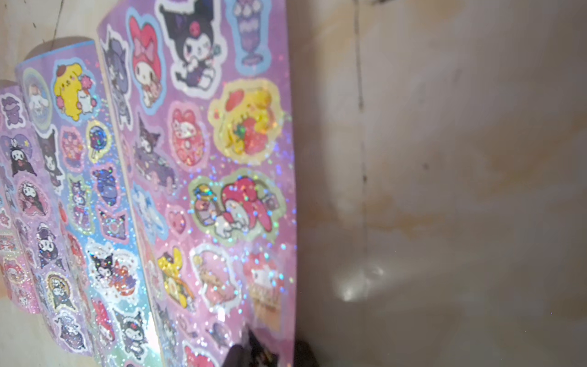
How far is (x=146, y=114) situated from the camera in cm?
9.3

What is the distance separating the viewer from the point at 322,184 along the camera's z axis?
76 millimetres

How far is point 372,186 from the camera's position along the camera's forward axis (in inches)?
2.76

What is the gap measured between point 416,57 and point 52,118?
0.500 feet

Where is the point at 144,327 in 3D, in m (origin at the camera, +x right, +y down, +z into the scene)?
(-0.074, 0.066, 0.145)

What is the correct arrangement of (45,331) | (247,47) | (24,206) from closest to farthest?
(247,47)
(24,206)
(45,331)

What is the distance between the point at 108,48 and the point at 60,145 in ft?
0.205

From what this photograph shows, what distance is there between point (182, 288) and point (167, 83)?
0.204ft

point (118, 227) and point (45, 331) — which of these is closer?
point (118, 227)

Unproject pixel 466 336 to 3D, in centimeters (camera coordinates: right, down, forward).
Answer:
(3.5, 3.0, 6.7)

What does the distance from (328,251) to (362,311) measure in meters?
0.016

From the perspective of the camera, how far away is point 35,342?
27.9 cm

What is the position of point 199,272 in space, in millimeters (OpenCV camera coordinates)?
(-30, 26, 95)

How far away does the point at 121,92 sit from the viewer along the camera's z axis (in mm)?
100

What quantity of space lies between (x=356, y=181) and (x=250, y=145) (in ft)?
0.088

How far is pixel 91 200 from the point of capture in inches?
5.34

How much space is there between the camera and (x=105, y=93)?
0.115m

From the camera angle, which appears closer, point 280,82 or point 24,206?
point 280,82

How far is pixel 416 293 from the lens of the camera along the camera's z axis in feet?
0.231

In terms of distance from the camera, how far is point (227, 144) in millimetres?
79

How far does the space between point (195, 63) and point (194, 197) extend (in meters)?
0.035

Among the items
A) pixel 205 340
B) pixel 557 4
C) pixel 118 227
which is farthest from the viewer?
pixel 118 227

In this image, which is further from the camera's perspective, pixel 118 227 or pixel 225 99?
pixel 118 227
